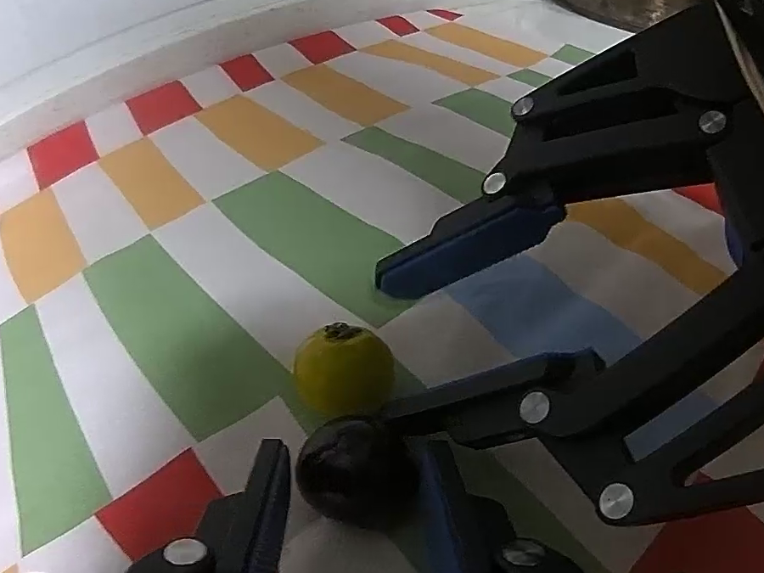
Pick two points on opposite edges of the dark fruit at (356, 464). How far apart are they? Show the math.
Real size ≈ 2.7 cm
Edges: (356, 417), (356, 525)
Size in pixels = 525 - 417 = 108 px
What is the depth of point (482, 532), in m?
0.09
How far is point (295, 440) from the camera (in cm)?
14.9
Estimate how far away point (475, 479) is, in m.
0.14
